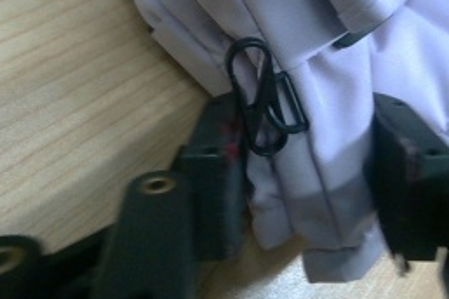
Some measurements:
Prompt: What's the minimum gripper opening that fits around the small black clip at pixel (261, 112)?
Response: About 1.4 cm.

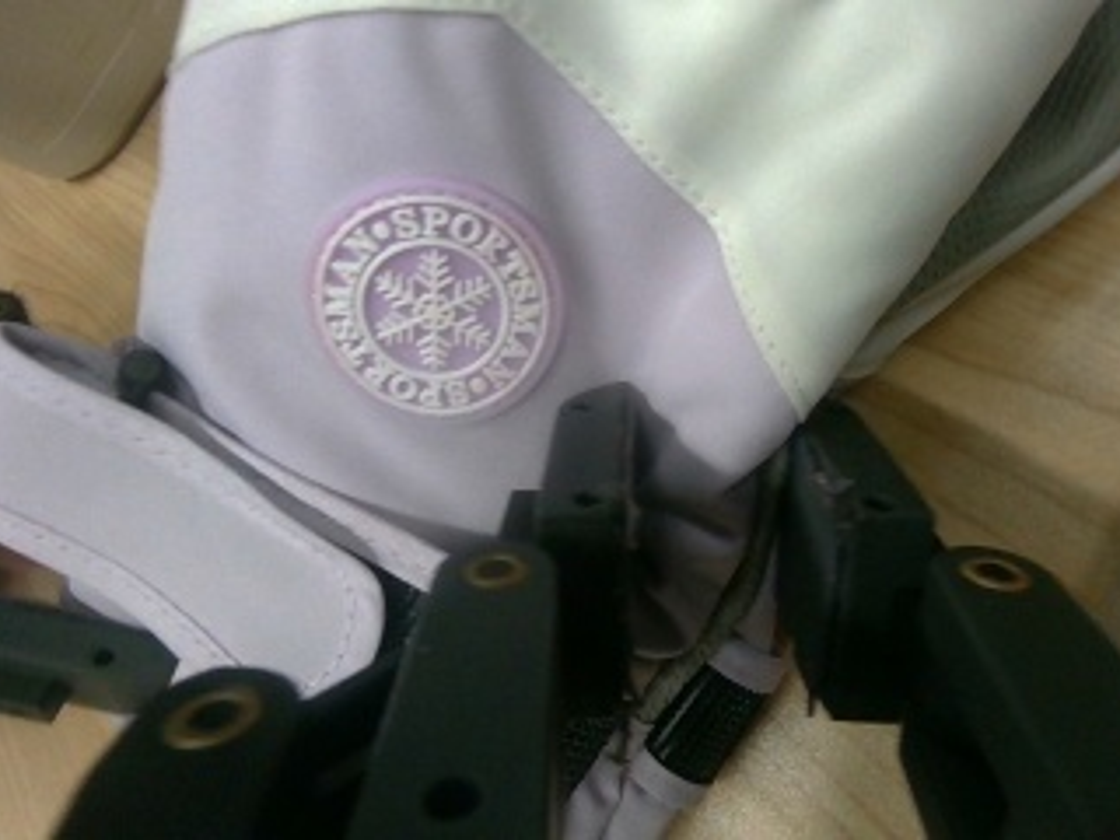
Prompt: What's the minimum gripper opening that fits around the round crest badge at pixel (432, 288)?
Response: About 2.9 cm.

